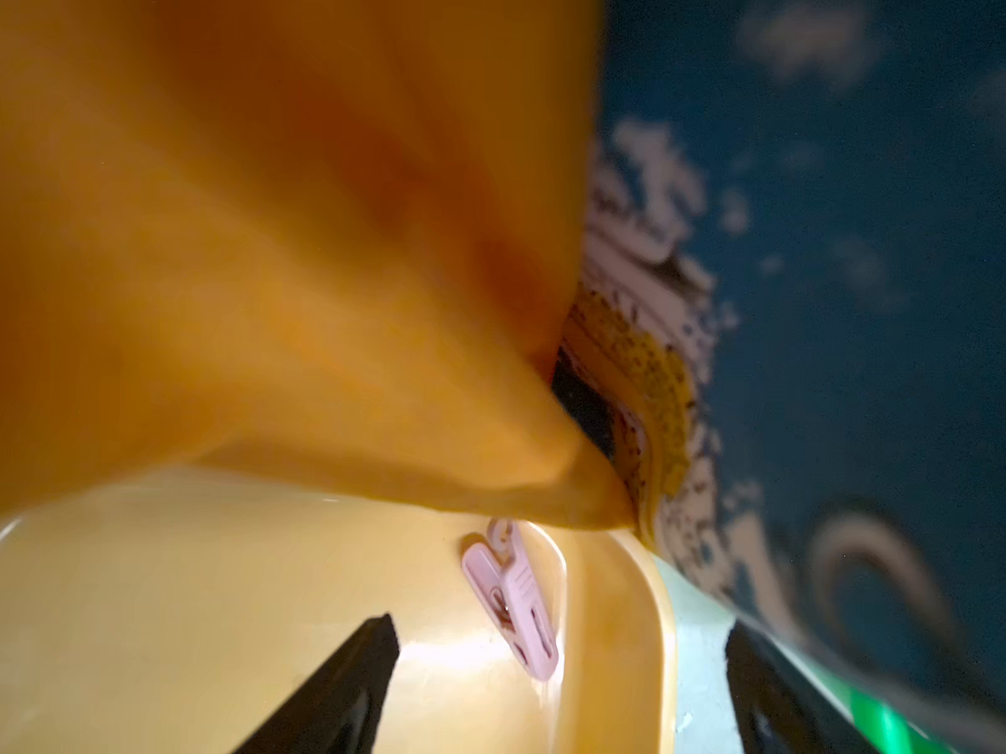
Range to the pink clothespin seen at (512, 604)?
A: 280mm B: 174mm C: 451mm D: 727mm
=> B
i wonder if the pink clothespin seen at (512, 604) is wider than 10mm
A: No B: Yes
=> B
I'm curious how long the pink clothespin seen at (512, 604) is.
A: 64mm B: 125mm
=> A
